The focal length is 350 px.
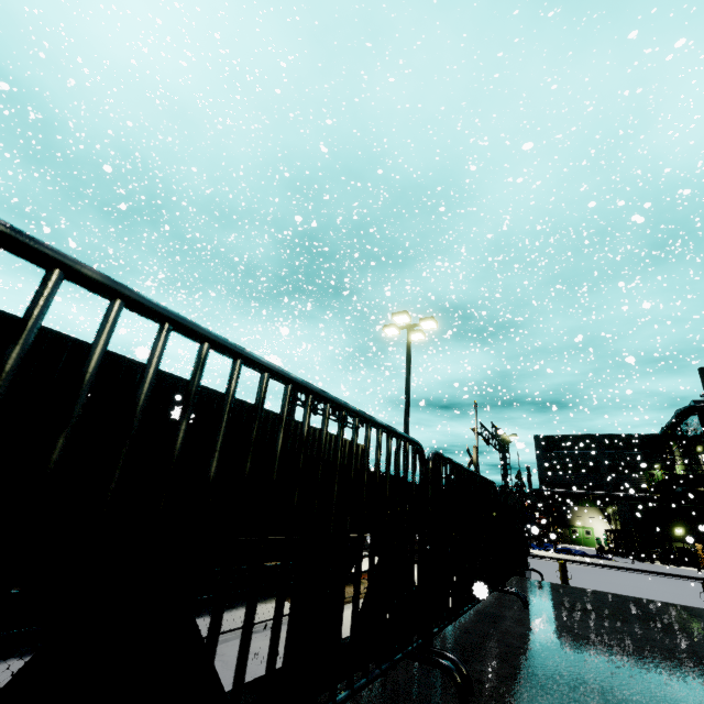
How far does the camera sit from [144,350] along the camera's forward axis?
131 inches

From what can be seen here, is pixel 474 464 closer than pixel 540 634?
No

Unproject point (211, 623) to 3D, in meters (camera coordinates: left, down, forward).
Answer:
(0.28, 0.54, 0.69)

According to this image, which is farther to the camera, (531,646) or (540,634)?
(540,634)

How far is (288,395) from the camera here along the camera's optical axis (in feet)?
3.17

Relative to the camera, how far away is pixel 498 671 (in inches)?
66.1

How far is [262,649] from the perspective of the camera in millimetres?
5664

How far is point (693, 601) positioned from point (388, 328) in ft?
56.8

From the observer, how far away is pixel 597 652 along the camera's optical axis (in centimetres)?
207

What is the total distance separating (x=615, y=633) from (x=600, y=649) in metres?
0.57

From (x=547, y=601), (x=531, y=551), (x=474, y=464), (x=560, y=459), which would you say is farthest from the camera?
(x=560, y=459)

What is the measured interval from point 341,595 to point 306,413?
0.56 m

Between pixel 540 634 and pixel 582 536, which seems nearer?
pixel 540 634

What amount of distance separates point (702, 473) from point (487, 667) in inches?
2016

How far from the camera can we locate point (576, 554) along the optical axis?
28625mm

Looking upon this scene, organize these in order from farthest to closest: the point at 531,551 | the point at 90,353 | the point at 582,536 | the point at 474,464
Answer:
the point at 582,536 > the point at 531,551 > the point at 474,464 > the point at 90,353

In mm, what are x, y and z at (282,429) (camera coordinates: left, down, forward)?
(184, 204, 927)

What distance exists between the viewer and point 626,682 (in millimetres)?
1699

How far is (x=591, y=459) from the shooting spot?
168 ft

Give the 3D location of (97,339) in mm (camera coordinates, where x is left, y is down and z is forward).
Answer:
(421, -21, 582)

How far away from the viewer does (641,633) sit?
101 inches

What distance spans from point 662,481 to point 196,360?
52.6 m

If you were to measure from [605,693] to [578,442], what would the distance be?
61.7 metres
